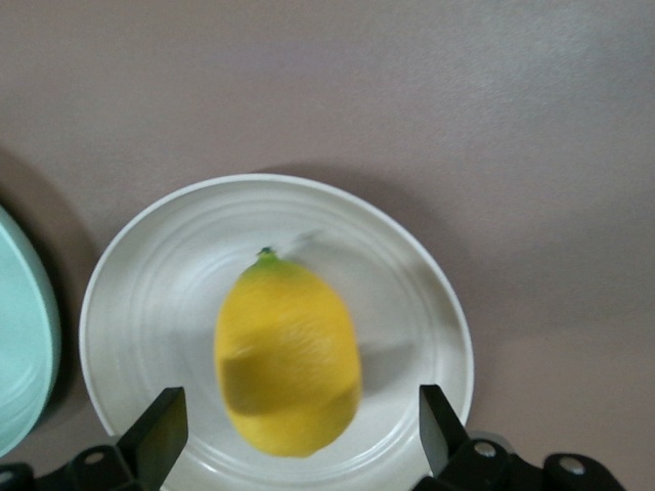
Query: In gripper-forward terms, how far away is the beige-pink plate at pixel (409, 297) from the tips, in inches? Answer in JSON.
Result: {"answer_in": 1.6}
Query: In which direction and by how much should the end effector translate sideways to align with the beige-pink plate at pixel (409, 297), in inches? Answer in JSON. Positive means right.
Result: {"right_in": 2.0}
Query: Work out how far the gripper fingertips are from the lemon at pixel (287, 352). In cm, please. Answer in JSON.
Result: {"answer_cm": 2.1}
